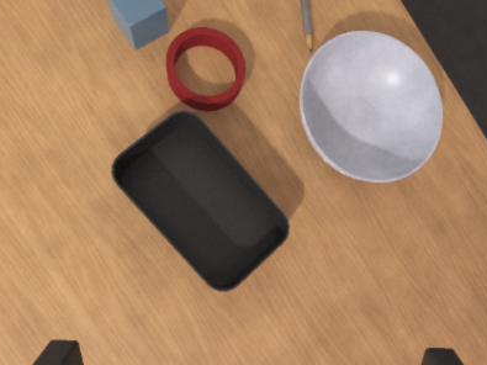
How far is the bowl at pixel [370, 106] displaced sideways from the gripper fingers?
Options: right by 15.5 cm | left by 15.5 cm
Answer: right by 15.5 cm
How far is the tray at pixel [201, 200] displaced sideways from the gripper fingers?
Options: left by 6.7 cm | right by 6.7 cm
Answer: left by 6.7 cm
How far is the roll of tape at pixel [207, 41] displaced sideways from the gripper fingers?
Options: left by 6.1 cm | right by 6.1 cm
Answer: left by 6.1 cm
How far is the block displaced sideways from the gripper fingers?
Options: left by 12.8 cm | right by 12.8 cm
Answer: left by 12.8 cm
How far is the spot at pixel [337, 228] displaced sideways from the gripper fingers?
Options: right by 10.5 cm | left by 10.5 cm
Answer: right by 10.5 cm
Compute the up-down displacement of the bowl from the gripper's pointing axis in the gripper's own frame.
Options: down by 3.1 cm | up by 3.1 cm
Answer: up by 3.1 cm
